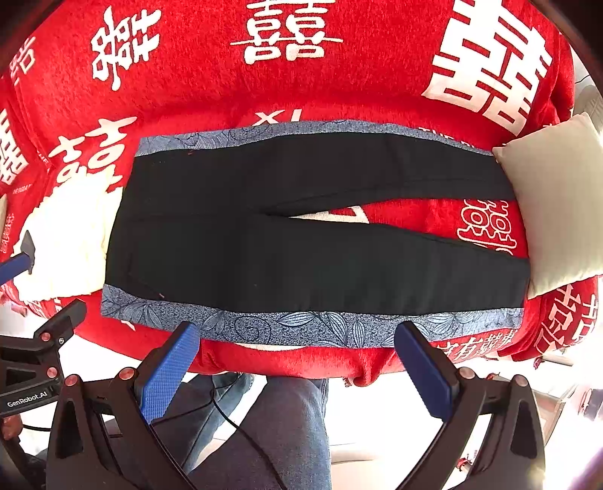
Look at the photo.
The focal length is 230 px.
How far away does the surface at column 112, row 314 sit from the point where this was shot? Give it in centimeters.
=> 27.9 cm from the camera.
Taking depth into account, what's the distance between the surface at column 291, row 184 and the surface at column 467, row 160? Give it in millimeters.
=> Straight line: 363 mm.
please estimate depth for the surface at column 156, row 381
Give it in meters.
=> Roughly 0.068 m from the viewpoint.
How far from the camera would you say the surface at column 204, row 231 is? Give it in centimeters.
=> That's 31.3 cm.
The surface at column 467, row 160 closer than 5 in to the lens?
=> no
